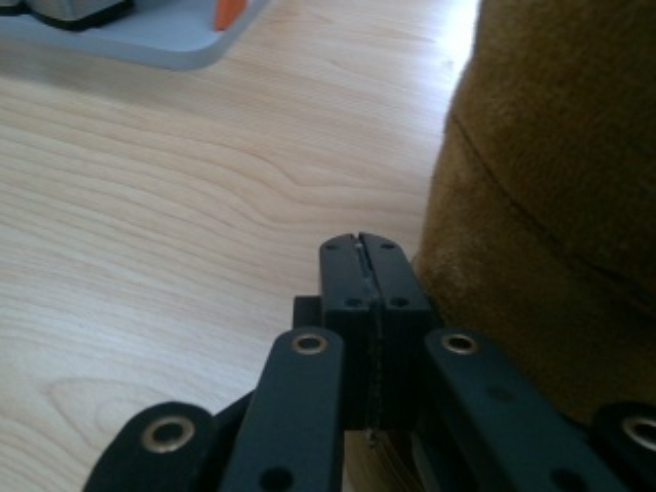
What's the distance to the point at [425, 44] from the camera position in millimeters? ~296 millimetres
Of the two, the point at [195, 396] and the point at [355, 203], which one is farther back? the point at [355, 203]
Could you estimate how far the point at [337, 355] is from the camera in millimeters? ~68 millimetres
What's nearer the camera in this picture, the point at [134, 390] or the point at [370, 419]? the point at [370, 419]
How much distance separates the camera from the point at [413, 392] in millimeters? ~80 millimetres
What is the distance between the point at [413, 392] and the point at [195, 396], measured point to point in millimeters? ~94 millimetres
